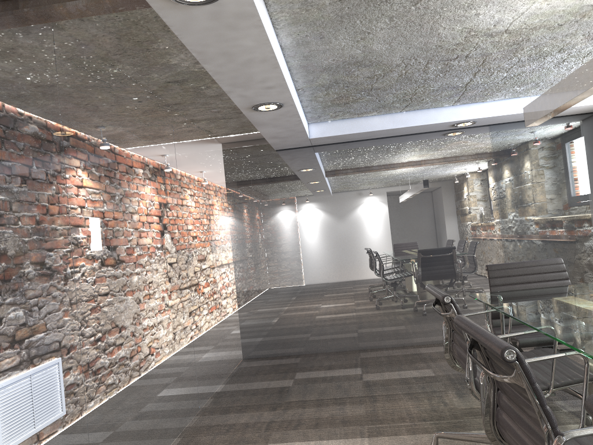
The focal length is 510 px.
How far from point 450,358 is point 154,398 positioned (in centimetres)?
160

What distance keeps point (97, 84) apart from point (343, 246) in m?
2.98

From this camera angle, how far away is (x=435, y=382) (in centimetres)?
369

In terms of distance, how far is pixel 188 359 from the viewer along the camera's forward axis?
346cm

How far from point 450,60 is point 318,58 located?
2.95 ft

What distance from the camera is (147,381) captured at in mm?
2773

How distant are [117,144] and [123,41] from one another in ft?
1.74

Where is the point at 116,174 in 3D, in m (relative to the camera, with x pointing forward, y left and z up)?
(2.65, 0.93, 0.25)

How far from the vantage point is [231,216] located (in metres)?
5.10

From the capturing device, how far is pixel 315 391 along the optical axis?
375cm

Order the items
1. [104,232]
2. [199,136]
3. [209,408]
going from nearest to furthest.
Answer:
[104,232]
[209,408]
[199,136]

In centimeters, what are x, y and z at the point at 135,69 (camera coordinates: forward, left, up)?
(285, 89, 85)

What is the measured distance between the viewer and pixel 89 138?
2.41 metres

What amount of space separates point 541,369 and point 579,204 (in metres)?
3.08

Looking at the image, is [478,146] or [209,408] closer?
[209,408]

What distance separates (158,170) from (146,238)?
525 millimetres

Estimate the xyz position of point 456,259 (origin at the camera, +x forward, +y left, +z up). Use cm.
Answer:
(488, -152, -35)

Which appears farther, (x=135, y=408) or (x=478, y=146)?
(x=478, y=146)

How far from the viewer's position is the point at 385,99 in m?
4.06

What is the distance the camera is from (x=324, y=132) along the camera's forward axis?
182 inches

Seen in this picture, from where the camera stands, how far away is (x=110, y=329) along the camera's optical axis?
2.42 meters

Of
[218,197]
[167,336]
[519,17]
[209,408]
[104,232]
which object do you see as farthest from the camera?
[218,197]
